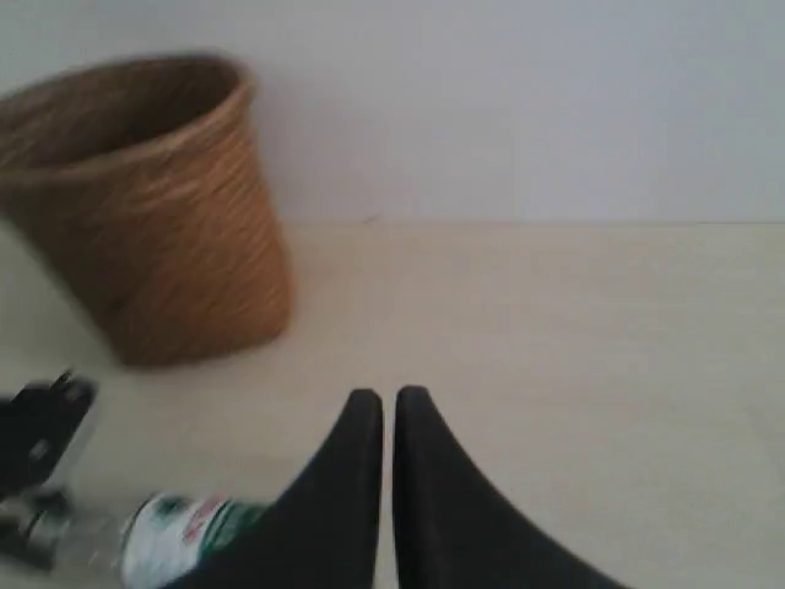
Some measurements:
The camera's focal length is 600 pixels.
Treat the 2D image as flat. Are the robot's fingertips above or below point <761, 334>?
below
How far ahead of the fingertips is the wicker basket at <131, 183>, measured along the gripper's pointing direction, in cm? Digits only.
30.5
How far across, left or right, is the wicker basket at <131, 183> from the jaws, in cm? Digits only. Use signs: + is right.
-17.0
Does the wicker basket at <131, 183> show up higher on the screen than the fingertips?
yes
